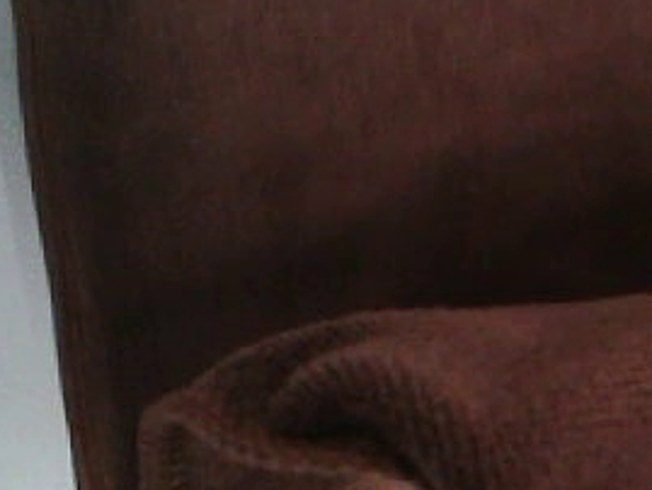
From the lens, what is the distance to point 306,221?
0.692 feet

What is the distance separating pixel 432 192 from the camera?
220 millimetres

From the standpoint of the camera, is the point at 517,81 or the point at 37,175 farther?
the point at 517,81

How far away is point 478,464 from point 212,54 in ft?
0.360

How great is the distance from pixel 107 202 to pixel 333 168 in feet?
0.128

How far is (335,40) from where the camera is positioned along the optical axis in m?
0.213

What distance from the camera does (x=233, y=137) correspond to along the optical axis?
0.677 feet

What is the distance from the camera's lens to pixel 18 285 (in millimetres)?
199

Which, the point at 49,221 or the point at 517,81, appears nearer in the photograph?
the point at 49,221

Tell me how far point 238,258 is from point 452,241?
0.134ft

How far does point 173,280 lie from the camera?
20.2 cm

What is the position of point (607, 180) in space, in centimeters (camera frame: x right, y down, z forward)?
(5.6, -1.3, 23.4)

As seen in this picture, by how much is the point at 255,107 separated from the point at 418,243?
38 millimetres

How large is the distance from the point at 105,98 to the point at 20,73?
1.3 cm

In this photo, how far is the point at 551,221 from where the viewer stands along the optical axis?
0.229 m

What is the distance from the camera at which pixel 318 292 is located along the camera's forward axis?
21.1cm

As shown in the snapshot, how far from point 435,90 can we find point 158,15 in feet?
0.167

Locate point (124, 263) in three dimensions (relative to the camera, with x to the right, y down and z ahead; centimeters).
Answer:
(-3.2, 0.3, 20.0)

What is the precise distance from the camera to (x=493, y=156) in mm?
225

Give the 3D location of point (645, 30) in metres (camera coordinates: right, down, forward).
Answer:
(0.064, -0.043, 0.237)
